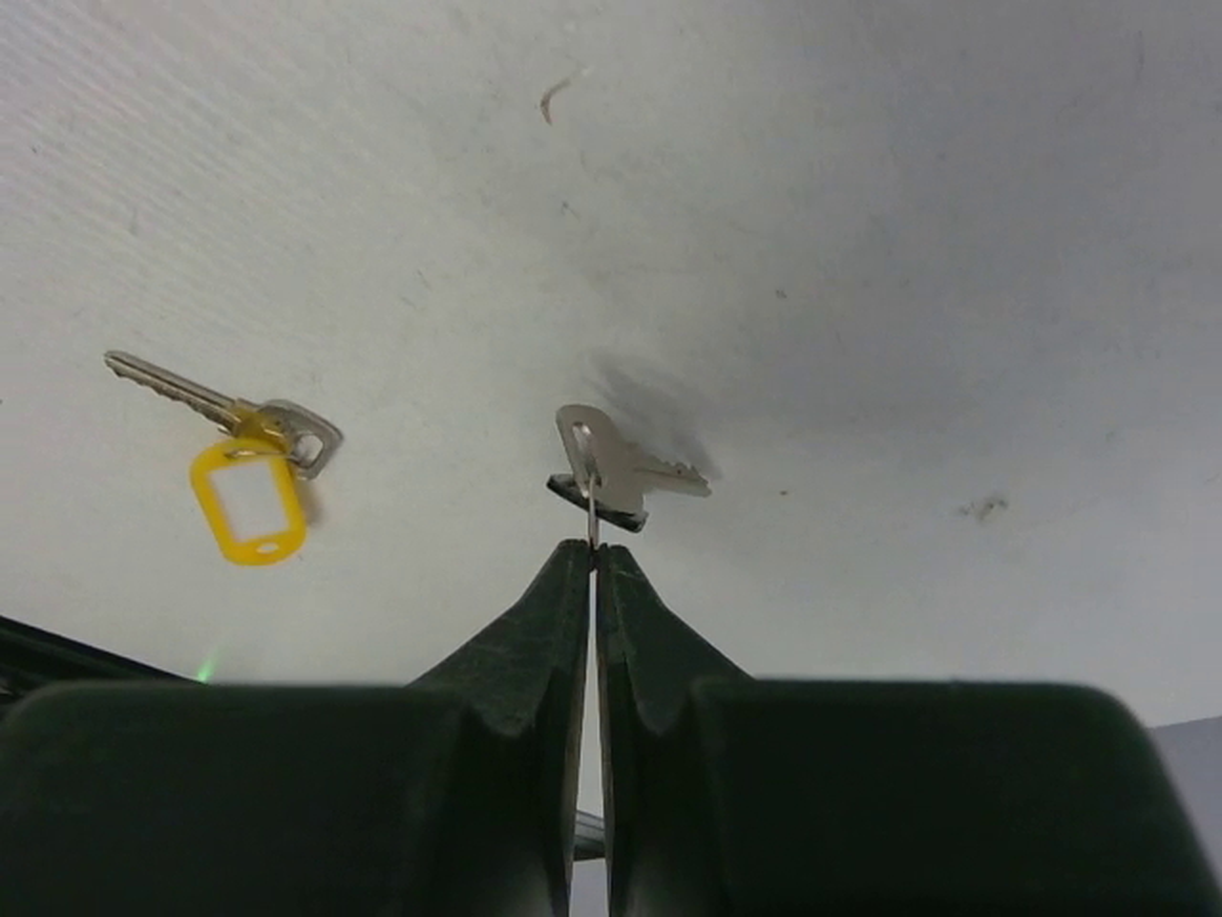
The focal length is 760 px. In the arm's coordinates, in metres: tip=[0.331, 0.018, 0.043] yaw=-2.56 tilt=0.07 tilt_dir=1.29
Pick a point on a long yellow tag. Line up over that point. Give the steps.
Long yellow tag: pixel (239, 476)
Spot straight below the gripper: (600, 447)
Gap right in the picture ≈ -0.091 m
Gap up in the picture ≈ -0.024 m
Picture right, in the arm's axes = (cos(yaw), sin(yaw)) = (cos(-2.56), sin(-2.56)) = (-0.836, -0.549)
Picture up, in the arm's axes = (-sin(yaw), cos(yaw)) = (0.549, -0.836)
Move = gap right × picture right + gap up × picture up = -0.091 × (-0.836, -0.549) + (-0.024) × (0.549, -0.836) = (0.063, 0.070) m
New position = tip + move = (0.331, 0.018) + (0.063, 0.070) = (0.394, 0.088) m
Distance to move = √(0.063² + 0.070²) = 0.094 m
Lined up to begin with (within 0.02 m)? 0.094 ≥ 0.02, so no
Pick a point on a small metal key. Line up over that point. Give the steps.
Small metal key: pixel (281, 425)
Spot straight below the gripper: (600, 447)
Gap right in the picture ≈ -0.080 m
Gap up in the picture ≈ -0.013 m (as if seen from straight overhead; perspective puts the point's pixel above the landing spot)
Picture right, in the arm's axes = (cos(yaw), sin(yaw)) = (cos(-2.56), sin(-2.56)) = (-0.836, -0.549)
Picture up, in the arm's axes = (-sin(yaw), cos(yaw)) = (0.549, -0.836)
Move = gap right × picture right + gap up × picture up = -0.080 × (-0.836, -0.549) + (-0.013) × (0.549, -0.836) = (0.060, 0.055) m
New position = tip + move = (0.331, 0.018) + (0.060, 0.055) = (0.391, 0.073) m
Distance to move = √(0.060² + 0.055²) = 0.081 m
Lined up to begin with (within 0.02 m)? 0.081 ≥ 0.02, so no
